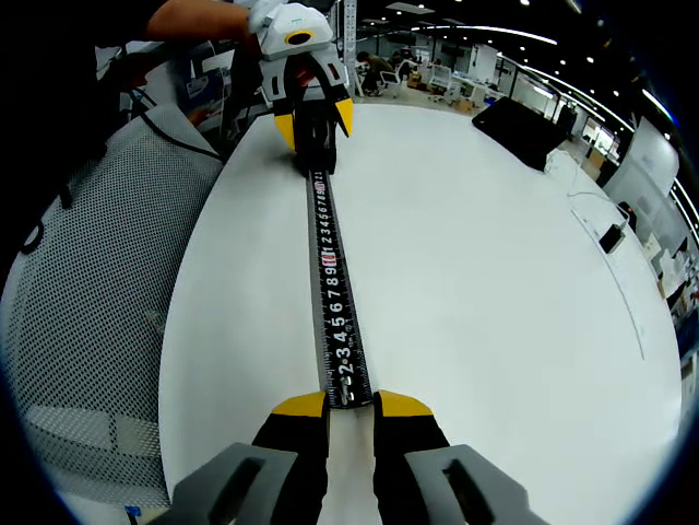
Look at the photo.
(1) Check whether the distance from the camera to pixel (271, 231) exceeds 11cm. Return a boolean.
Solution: True
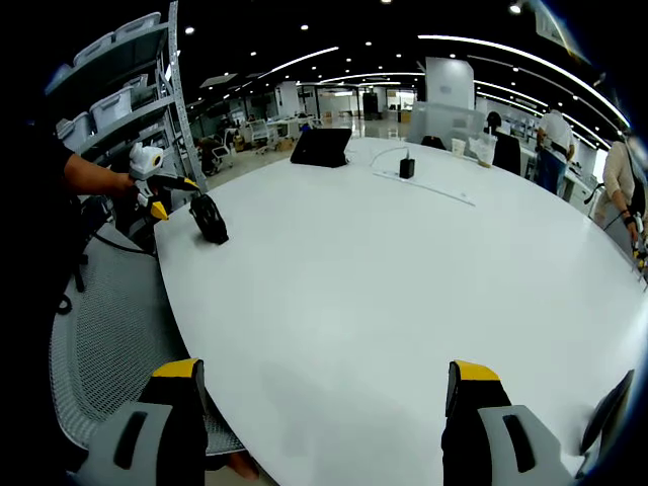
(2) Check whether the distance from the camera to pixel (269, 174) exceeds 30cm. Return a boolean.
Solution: True
